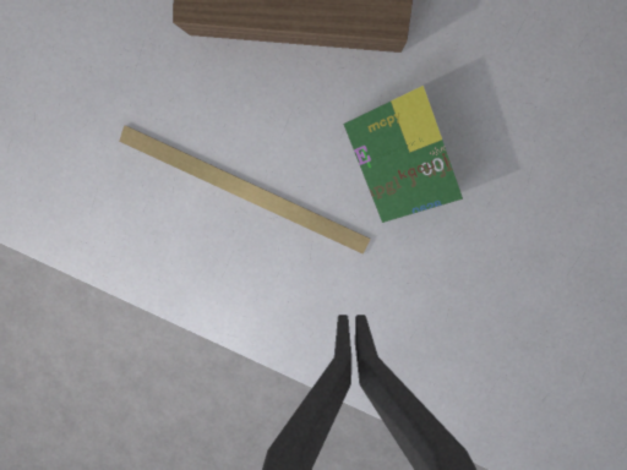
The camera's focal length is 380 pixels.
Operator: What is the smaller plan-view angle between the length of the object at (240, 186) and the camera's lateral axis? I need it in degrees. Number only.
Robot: 24
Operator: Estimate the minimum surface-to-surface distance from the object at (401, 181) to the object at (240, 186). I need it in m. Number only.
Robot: 0.02
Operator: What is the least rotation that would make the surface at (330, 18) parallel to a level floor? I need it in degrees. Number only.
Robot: 0
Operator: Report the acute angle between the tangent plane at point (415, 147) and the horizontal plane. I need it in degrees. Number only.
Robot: 23
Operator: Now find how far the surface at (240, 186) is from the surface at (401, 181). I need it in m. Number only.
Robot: 0.15
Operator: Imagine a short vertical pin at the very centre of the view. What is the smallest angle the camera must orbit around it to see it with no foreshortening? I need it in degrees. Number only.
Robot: 77
